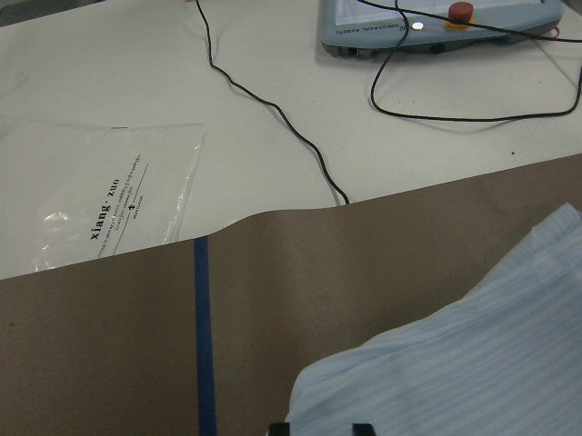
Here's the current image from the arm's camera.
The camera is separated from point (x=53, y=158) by 54.3 centimeters.
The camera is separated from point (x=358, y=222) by 28.9 centimeters.
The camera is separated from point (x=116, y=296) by 28.6 centimeters.
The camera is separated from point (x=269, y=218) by 29.6 centimeters.
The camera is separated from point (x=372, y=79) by 54.3 centimeters.
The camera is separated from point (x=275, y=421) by 22.4 centimeters.
